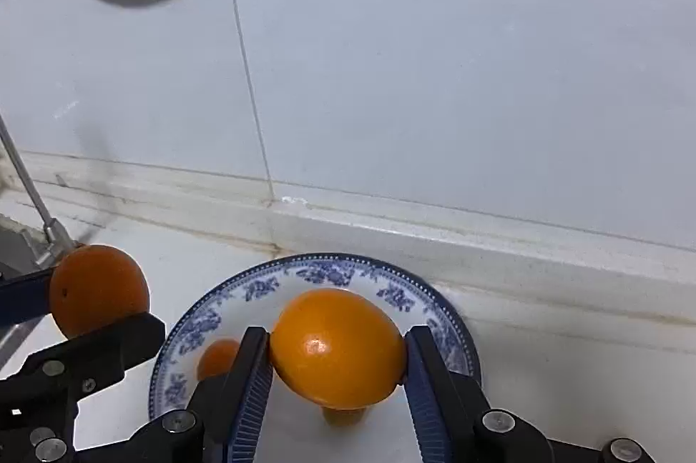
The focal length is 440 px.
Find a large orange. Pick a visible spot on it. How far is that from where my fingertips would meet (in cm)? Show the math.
Where the fingertips would meet: pixel (341, 340), depth ~ 12.9 cm
Large orange: pixel (336, 349), depth ~ 10.4 cm
Forward = object depth - fingertip depth = 10.4 - 12.9 = -2.5 cm
Right of the fingertips ~ -0.1 cm
Down from the fingertips ~ -0.5 cm
Straight-line distance = sqrt(forward**2 + right**2 + down**2) = sqrt((-2.5)**2 + (-0.1)**2 + (-0.5)**2) = 2.6 cm
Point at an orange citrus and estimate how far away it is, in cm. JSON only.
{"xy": [221, 352], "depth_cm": 25.5}
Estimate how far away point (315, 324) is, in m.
0.11
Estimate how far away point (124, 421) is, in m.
0.26
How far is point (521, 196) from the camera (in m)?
0.28
